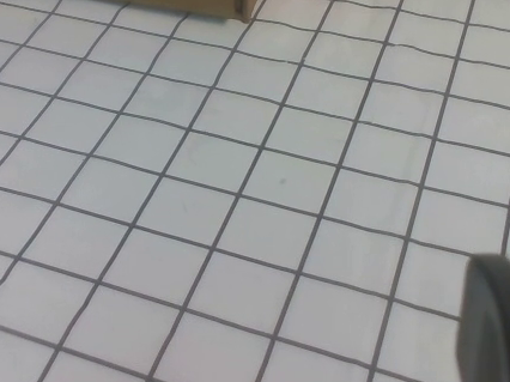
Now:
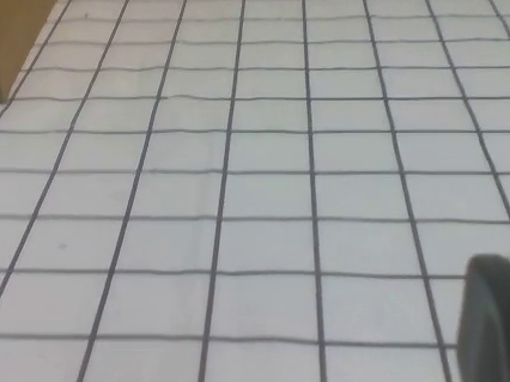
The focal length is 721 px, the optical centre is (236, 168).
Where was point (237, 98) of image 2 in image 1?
[461, 58]
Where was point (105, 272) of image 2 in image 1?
[315, 216]
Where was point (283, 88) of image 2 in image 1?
[509, 54]
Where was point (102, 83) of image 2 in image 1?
[335, 16]
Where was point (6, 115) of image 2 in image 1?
[247, 36]
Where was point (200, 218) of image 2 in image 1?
[403, 182]
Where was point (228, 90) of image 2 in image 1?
[454, 47]
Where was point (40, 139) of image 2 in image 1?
[274, 67]
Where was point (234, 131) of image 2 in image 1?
[451, 95]
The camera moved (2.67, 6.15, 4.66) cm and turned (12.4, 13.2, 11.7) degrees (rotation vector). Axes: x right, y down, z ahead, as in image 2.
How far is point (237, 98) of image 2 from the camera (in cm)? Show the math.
In image 1: (461, 58)
Lens distortion: small
With the camera's turn undone = (461, 58) rotated by (-12.4, -13.2, -11.7) degrees = (277, 191)
Shift in y = 191 − 98 = 93 px
Pixels from centre = 191 − 168 = 23 px
Depth = (focal length × move down − pixels from centre × move ahead) / shift = (721 × 6.15 − 23 × 4.66) / 93 = (4434.15 − 107.18) / 93 = 4326.97 / 93 = 46.5 cm
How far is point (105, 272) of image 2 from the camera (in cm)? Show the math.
In image 1: (315, 216)
Lens distortion: small
With the camera's turn undone = (315, 216) rotated by (-12.4, -13.2, -11.7) degrees = (173, 377)
Shift in y = 377 − 272 = 105 px
Pixels from centre = 377 − 168 = 209 px
Depth = (focal length × move down − pixels from centre × move ahead) / shift = (721 × 6.15 − 209 × 4.66) / 105 = (4434.15 − 973.94) / 105 = 3460.21 / 105 = 33.0 cm
